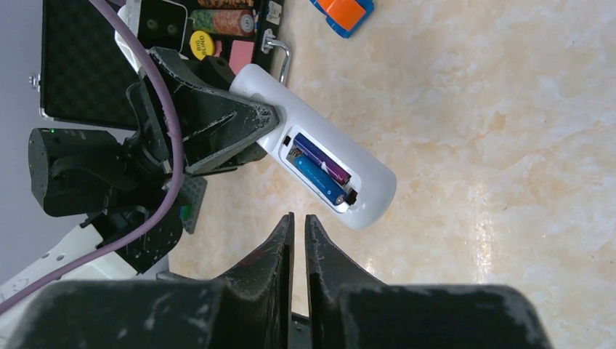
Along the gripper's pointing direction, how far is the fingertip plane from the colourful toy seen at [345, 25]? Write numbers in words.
Thirty-two centimetres

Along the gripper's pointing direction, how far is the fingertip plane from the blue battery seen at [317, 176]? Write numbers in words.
Four centimetres

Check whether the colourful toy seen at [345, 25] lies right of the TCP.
Yes

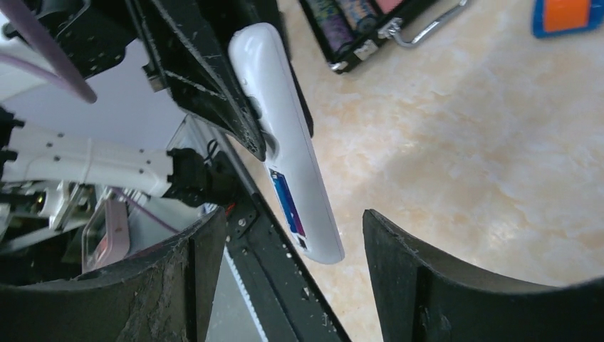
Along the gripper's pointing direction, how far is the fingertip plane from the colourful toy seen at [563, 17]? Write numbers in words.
Twenty-three centimetres

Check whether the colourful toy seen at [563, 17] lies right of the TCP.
Yes

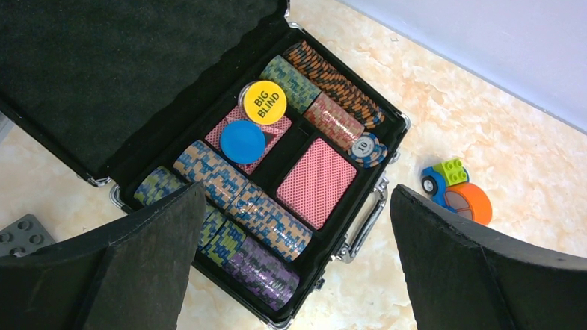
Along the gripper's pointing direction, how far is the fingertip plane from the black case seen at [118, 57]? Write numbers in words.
Fourteen centimetres

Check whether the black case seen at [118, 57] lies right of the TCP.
No

